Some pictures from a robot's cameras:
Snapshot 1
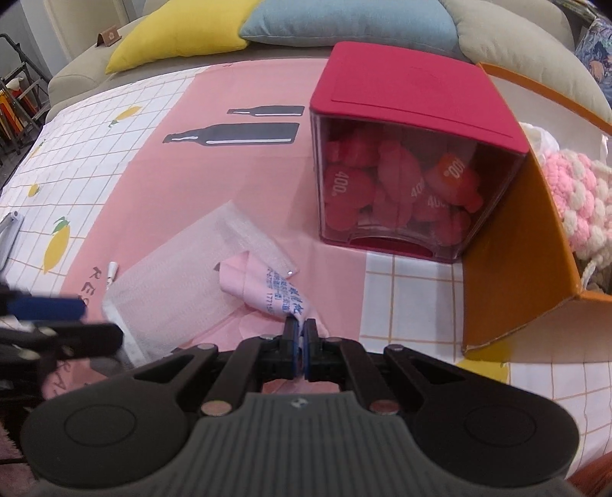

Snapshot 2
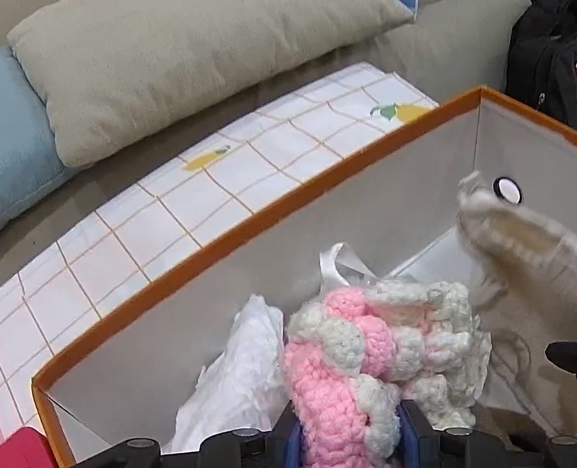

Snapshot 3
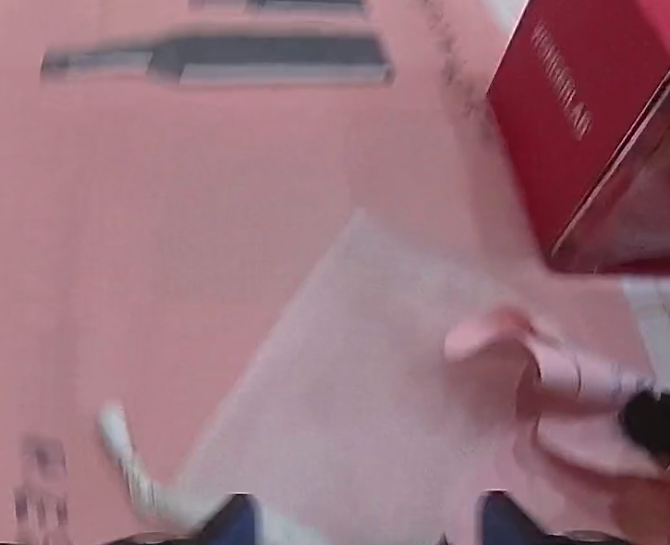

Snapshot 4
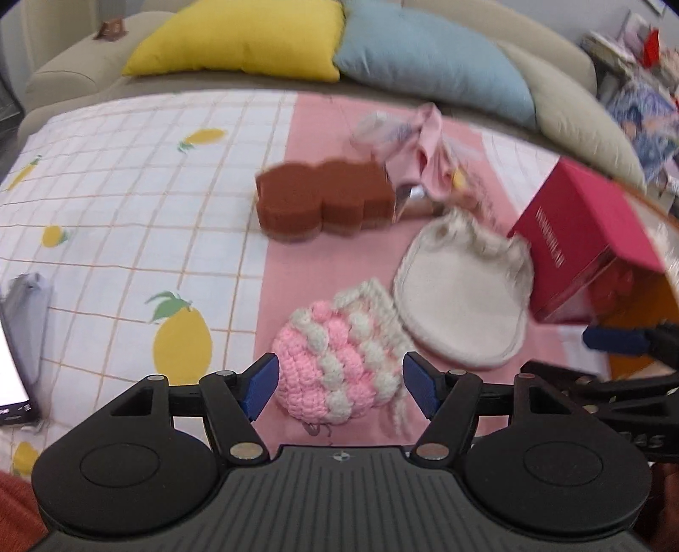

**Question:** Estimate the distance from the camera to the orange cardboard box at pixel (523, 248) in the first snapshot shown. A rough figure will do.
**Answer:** about 11 cm

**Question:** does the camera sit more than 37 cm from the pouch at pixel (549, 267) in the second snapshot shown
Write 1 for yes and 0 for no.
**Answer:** 0

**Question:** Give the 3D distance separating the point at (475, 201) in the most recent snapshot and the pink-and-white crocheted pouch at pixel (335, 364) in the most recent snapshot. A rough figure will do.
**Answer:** about 24 cm

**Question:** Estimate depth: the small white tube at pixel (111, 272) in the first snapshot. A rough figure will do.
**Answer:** about 22 cm

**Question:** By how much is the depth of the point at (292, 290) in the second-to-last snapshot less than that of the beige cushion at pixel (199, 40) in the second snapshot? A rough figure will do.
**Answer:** 20 cm

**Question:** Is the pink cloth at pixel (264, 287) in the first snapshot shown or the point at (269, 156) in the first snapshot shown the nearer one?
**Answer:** the pink cloth at pixel (264, 287) in the first snapshot shown

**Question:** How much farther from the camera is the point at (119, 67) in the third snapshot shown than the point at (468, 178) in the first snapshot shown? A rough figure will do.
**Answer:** 17 cm

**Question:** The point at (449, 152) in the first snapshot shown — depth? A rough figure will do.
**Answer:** about 13 cm

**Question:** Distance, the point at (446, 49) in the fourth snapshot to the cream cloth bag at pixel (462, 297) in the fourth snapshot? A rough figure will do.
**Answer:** about 50 cm

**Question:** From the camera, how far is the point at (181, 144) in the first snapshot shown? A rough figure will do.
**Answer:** about 31 cm

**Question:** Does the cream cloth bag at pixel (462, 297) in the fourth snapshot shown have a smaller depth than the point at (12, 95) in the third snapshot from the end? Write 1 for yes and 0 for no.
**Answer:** 1

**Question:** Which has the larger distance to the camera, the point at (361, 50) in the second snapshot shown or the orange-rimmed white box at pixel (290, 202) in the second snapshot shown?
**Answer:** the point at (361, 50) in the second snapshot shown

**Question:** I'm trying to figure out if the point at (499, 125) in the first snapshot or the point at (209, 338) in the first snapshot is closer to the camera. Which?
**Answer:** the point at (499, 125) in the first snapshot

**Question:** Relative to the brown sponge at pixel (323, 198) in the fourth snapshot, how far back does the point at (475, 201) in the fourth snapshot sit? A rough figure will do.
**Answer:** about 6 cm

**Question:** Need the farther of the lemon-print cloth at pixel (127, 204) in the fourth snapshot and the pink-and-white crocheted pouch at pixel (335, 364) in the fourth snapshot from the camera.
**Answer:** the lemon-print cloth

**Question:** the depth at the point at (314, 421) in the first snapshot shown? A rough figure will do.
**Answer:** about 5 cm

